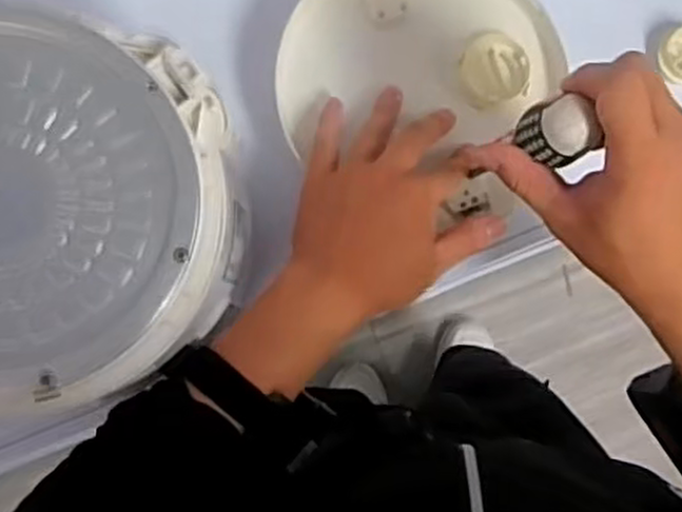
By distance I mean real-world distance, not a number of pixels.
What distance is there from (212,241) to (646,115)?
22.6 centimetres

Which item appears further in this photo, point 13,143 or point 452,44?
point 452,44

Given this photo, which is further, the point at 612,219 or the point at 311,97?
the point at 311,97

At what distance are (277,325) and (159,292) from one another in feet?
0.30

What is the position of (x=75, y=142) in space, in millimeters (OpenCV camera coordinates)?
(-128, -56, 425)

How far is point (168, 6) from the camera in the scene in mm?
640

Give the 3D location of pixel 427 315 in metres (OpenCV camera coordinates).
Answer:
(0.179, 0.120, 1.606)

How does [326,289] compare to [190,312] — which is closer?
[190,312]

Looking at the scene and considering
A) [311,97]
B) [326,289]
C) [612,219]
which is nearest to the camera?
[612,219]

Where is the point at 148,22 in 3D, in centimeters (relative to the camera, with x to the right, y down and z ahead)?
(-14.0, -17.4, 63.6)

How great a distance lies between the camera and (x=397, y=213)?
1.640 feet

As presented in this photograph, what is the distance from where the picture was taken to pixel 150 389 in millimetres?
477

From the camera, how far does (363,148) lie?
1.783 ft

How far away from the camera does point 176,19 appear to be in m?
0.64

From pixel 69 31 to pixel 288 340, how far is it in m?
0.20

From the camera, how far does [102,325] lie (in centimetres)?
41.0

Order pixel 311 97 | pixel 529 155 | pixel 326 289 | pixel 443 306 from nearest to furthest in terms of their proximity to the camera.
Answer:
pixel 529 155 → pixel 326 289 → pixel 311 97 → pixel 443 306

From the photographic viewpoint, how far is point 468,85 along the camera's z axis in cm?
59.0

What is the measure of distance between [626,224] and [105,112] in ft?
0.87

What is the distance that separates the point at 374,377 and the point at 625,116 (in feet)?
4.26

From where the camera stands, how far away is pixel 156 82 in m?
0.42

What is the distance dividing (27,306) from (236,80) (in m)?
0.27

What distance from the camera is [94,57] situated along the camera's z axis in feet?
1.38
